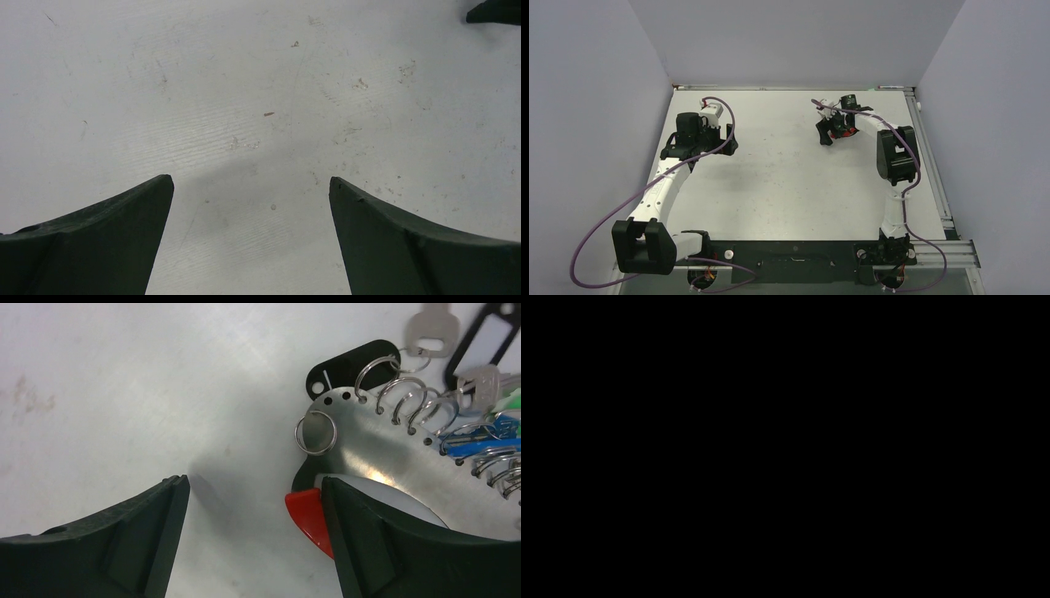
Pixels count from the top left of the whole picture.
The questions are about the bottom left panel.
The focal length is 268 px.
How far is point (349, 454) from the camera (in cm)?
14.3
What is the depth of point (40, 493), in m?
0.170
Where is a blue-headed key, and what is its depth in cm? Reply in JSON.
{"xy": [483, 445], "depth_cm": 12.8}
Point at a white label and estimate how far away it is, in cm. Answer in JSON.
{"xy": [485, 334], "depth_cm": 12.7}
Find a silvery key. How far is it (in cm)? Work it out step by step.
Position in the image: (433, 327)
Edge pixels: (406, 330), (458, 330)
Span in the image = 458 - 406 = 52 px
Real span: about 2.5 cm
Depth = focal length * real span / span in the image = 268 * 2.5 / 52 = 12.9 cm
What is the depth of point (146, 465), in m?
0.159
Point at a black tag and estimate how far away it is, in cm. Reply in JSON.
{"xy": [351, 362], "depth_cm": 13.5}
